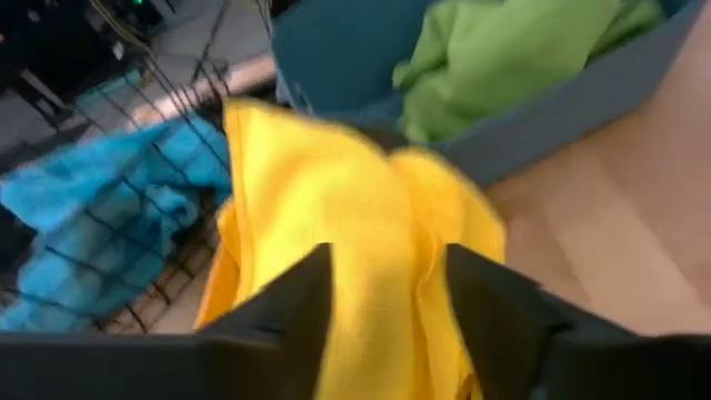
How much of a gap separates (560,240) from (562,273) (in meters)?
0.023

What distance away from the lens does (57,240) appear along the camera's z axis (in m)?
0.227

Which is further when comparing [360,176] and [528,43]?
[528,43]

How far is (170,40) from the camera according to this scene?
3.821 meters

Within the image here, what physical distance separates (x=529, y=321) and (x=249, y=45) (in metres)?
3.266

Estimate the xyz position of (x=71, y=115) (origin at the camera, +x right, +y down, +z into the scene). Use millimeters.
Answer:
(-2895, -895, 3595)

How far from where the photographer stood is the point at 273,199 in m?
0.149

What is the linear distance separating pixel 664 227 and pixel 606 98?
0.288 ft

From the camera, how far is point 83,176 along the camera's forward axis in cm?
30.7

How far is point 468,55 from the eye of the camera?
231mm

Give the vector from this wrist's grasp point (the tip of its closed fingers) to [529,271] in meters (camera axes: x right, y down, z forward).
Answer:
(0.096, 0.023, 0.113)

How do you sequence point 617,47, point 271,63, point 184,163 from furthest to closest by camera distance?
point 271,63
point 184,163
point 617,47

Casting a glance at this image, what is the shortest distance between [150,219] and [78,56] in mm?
4295

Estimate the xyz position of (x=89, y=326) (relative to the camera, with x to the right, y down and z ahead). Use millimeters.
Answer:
(-238, 109, 315)

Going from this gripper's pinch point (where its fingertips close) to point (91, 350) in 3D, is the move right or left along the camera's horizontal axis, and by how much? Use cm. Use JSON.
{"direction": "left", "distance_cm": 3.6}

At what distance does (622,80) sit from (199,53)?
3579 mm

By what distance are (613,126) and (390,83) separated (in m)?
0.188

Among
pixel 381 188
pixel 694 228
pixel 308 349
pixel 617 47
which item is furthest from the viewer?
pixel 617 47

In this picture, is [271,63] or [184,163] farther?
[271,63]

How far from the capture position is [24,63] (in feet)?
10.889

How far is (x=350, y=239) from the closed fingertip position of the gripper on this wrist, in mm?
28

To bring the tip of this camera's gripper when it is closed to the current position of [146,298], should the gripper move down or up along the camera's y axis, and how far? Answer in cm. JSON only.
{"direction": "down", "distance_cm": 6.9}

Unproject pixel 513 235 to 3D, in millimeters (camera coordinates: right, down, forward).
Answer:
(104, 21, 240)

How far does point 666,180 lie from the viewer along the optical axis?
0.222m

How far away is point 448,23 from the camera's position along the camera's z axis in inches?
10.51

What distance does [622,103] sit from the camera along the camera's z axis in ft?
0.813

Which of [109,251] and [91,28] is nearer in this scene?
[109,251]
